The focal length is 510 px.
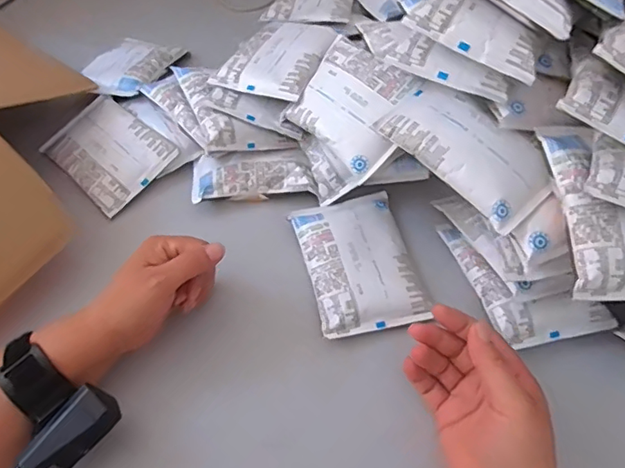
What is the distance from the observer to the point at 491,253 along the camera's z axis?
17.56 inches

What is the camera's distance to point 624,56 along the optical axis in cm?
32.7

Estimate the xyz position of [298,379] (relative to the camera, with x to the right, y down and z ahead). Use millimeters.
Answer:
(-13, 117, 411)

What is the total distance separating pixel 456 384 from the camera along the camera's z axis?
15.45 inches

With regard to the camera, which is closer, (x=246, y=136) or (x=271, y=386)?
(x=271, y=386)

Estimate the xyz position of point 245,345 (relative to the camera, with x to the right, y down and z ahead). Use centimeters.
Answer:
(-5.6, 9.2, 41.6)

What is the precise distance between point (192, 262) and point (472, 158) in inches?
8.81

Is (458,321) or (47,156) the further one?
(47,156)

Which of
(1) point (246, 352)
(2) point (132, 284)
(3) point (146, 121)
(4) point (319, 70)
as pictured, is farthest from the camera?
(3) point (146, 121)

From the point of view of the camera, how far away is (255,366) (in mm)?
411

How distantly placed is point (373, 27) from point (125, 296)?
32.9 centimetres

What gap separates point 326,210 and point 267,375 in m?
0.164

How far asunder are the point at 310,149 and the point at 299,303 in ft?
0.520

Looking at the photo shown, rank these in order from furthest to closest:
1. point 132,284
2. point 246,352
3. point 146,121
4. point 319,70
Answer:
point 146,121, point 319,70, point 246,352, point 132,284

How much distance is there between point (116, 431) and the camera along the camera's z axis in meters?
0.374

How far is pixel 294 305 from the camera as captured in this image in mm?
435

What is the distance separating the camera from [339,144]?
0.446 meters

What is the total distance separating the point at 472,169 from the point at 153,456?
0.321 m

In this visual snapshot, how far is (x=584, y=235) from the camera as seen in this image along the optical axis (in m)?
0.359

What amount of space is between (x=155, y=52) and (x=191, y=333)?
14.27 inches

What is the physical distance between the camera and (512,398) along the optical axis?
329mm

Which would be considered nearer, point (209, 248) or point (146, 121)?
point (209, 248)

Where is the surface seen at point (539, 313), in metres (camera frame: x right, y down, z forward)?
(0.178, 0.063, 0.422)
